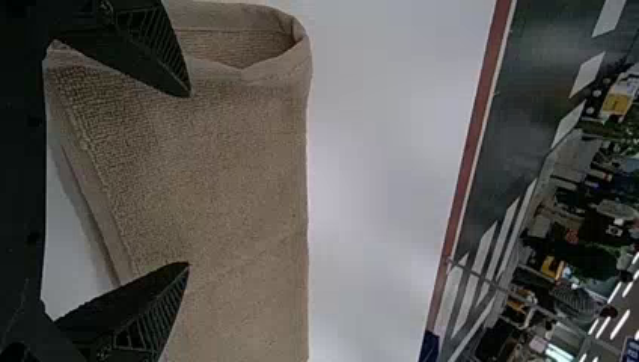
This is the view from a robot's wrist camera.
Find which of pixel <391, 282> and pixel <596, 230> lies farther from the camera. Answer in a sentence.
Of the pair pixel <391, 282> and pixel <596, 230>, the one farther out is pixel <596, 230>.
How much distance lies between pixel <190, 284> and pixel <596, 230>, point to point? Answer in a sentence.
A string stretched from pixel <190, 284> to pixel <596, 230> would measure 7.52 meters.
Is pixel <398, 344> nearer to the camera than pixel <190, 284>, or the other way round? Answer in a sentence.
In the comparison between pixel <190, 284> and pixel <398, 344>, the closer to the camera is pixel <190, 284>.
Tell me: pixel <510, 239> or pixel <547, 106>, which is nearer the camera? Answer in a sentence.
In this photo, of pixel <510, 239> and pixel <547, 106>, the one closer to the camera is pixel <547, 106>.
Guess how far pixel <493, 331> is from the lens. Answer in a sentence.
Pixel <493, 331> sits 7.26 meters from the camera.
